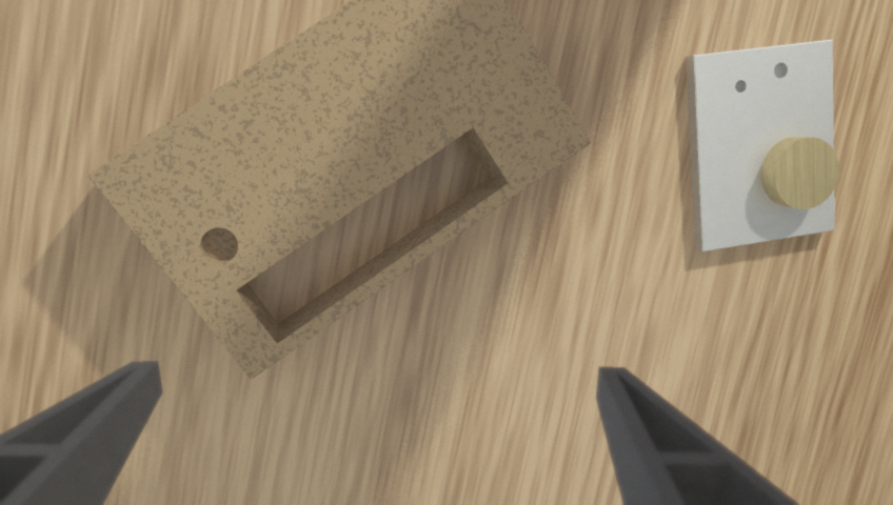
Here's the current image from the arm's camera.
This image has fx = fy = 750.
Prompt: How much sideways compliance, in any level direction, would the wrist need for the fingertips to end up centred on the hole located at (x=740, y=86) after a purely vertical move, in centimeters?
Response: 22.4

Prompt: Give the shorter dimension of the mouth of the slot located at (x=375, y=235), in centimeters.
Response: 3.1

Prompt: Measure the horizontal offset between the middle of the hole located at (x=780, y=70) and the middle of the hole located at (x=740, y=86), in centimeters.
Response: 2.4

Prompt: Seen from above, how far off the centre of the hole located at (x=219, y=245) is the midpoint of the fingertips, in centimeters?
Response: 4.7

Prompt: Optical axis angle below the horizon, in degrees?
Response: 75

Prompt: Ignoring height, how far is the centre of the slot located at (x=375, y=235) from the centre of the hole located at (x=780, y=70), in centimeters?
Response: 23.0

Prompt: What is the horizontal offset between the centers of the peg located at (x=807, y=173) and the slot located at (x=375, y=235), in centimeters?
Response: 23.0

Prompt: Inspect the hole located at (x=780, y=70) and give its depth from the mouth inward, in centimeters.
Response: 0.4

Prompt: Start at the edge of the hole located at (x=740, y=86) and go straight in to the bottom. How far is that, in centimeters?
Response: 0.5

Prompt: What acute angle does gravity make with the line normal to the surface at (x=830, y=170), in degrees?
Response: 0

